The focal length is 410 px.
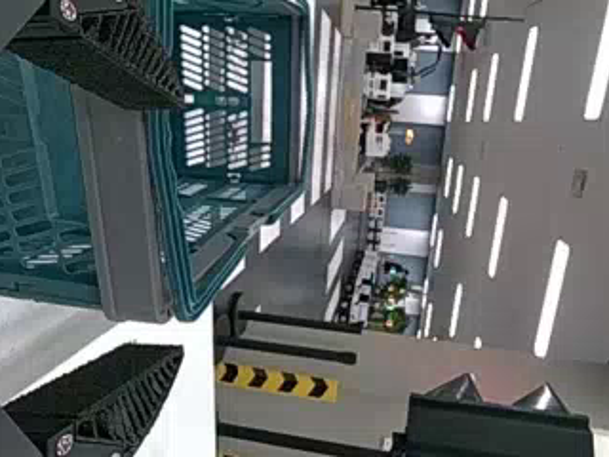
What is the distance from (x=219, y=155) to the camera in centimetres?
49.6

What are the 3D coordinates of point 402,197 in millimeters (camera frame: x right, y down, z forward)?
(2837, -905, 11708)

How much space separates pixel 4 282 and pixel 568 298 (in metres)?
4.259

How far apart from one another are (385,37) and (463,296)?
5.450 m

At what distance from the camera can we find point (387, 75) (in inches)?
331.03

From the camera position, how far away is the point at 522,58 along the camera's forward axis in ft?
19.320

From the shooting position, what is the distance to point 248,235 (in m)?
0.330

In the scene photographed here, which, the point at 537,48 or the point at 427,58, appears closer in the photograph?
the point at 537,48

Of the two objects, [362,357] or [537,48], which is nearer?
[362,357]

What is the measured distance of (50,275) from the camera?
0.234m

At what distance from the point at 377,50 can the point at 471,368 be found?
7229mm

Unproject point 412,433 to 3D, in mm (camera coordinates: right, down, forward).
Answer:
(442, 840, 1657)

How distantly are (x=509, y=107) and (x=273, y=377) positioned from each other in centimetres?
582.5

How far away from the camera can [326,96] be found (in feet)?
17.194

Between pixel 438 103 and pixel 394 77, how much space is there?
2.653 m

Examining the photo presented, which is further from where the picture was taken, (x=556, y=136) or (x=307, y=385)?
(x=556, y=136)

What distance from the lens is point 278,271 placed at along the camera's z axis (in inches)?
155.83

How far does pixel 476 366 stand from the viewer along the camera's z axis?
108.68 inches

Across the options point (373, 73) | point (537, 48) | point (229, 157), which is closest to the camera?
point (229, 157)

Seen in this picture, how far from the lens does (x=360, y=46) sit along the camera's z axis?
714.3cm

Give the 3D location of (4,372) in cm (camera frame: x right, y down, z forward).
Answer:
(-20.7, 10.0, 30.3)

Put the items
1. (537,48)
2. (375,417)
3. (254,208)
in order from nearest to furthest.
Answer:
(254,208), (375,417), (537,48)

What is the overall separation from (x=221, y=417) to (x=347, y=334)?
3.455 ft
